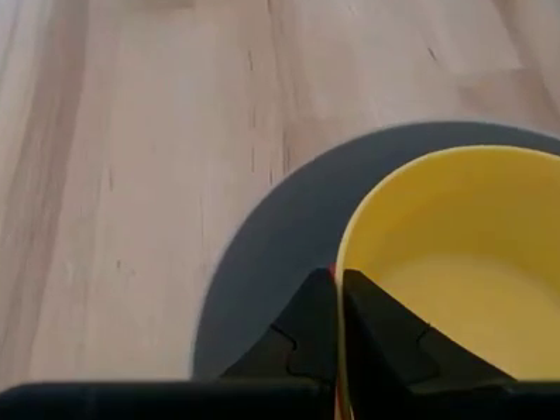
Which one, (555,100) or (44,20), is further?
(44,20)

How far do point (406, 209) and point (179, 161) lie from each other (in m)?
0.133

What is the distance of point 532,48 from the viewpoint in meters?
0.251

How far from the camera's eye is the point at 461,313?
14.1 centimetres

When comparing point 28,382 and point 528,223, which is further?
point 28,382

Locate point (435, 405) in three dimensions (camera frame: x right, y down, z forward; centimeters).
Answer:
(1.7, 2.2, 5.0)

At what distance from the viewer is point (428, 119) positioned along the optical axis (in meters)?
0.224

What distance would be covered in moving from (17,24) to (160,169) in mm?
163

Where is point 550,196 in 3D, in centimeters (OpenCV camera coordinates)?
(8.3, -0.4, 13.6)

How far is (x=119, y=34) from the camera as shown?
0.937 feet

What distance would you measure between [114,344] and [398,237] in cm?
12.4

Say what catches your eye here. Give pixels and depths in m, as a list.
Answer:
- yellow bowl (518, 282): 0.145 m

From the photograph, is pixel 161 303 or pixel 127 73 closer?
pixel 161 303

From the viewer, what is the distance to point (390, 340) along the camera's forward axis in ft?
0.228

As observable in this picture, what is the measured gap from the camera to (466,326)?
0.140 m

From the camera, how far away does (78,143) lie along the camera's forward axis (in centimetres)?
24.4

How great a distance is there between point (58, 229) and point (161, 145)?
2.50 inches

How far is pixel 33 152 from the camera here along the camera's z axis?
243 millimetres
